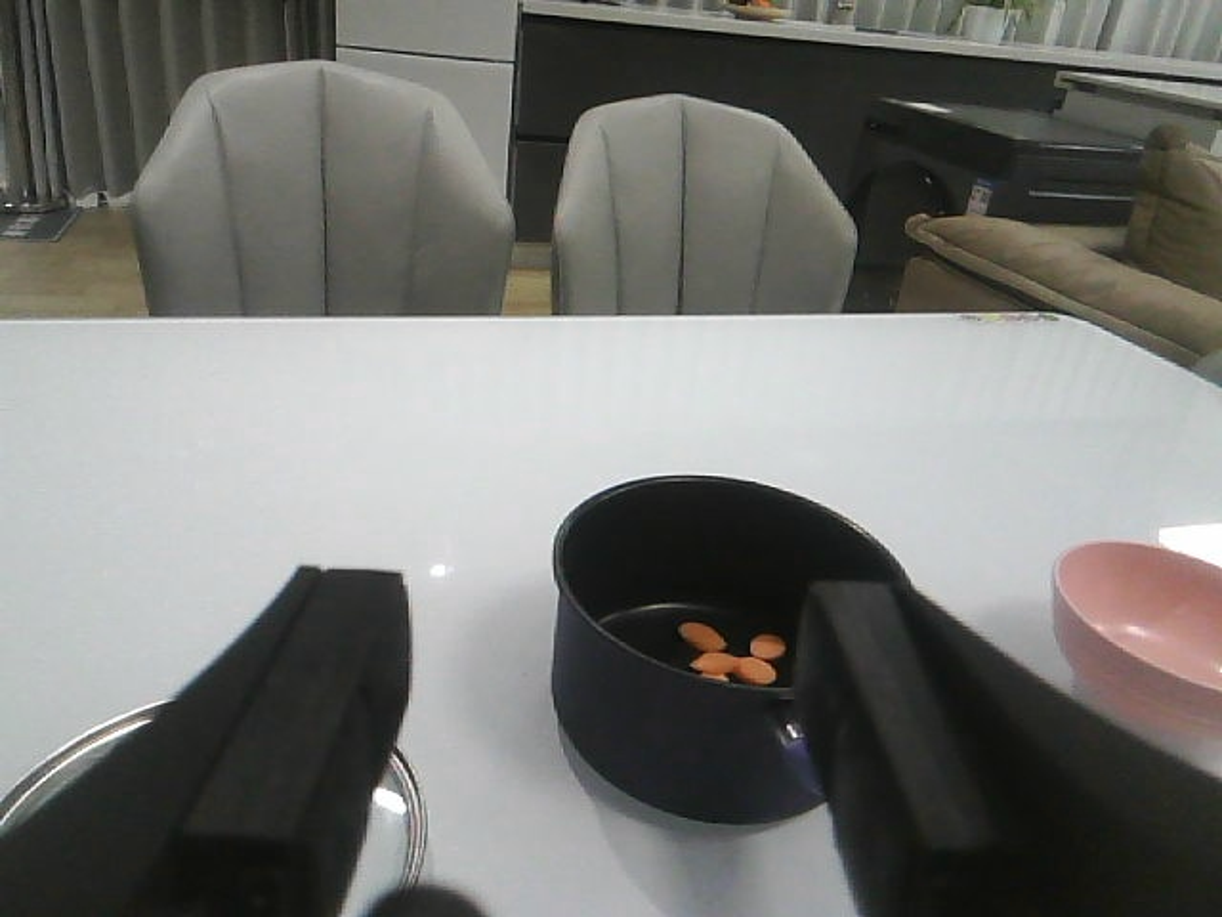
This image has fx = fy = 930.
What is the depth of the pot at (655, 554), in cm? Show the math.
Actual size ≈ 17.1 cm
Opposite edges: (638, 800), (759, 484)
Size in pixels = √((759 - 638)² + (800 - 484)²) = 338 px
Depth = focal length × actual size / size in pixels = 930 × 17.1 / 338 = 47.1 cm
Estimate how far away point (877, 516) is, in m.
0.669
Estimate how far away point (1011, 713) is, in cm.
7.9
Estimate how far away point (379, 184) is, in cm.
129.7
